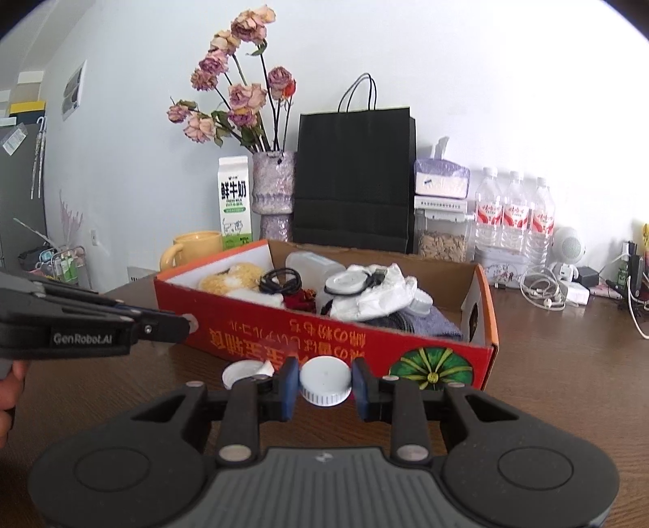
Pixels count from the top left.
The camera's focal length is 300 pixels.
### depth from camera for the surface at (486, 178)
Depth: 53.7 cm.

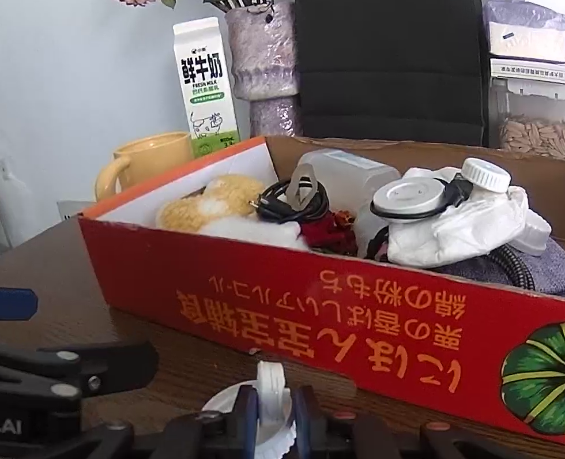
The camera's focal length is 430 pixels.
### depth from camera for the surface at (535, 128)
Depth: 43.8 cm.

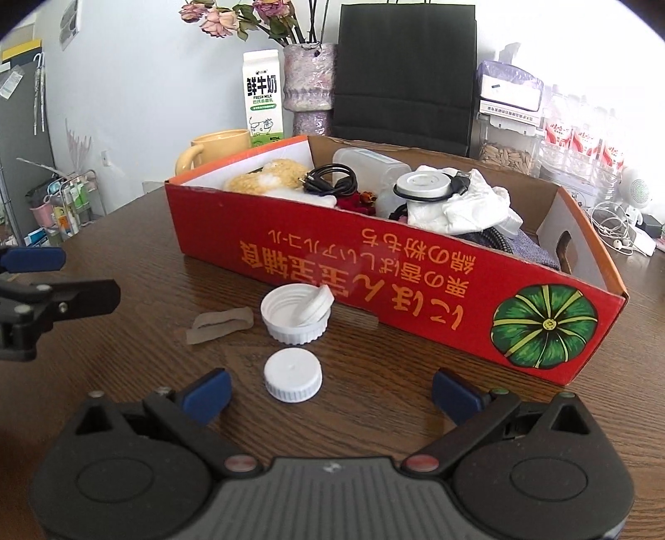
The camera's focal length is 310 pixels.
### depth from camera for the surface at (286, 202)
Depth: 16.7 cm.

